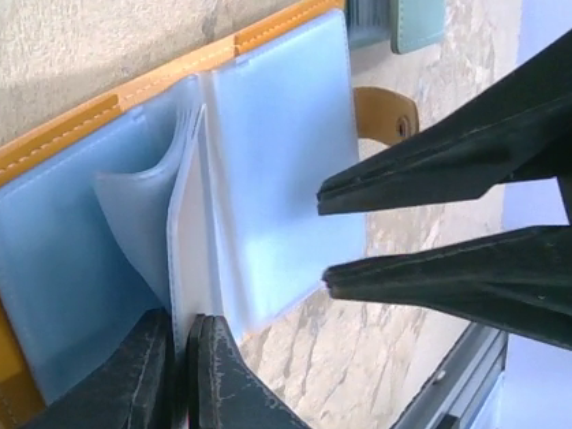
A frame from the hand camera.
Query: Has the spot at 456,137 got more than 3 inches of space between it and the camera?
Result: Yes.
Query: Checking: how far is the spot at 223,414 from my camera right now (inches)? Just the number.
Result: 3.2
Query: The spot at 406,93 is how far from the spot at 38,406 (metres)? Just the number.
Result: 0.252
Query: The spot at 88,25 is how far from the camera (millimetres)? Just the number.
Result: 136
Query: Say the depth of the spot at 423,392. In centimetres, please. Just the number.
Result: 43.5
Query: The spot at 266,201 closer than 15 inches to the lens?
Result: Yes.
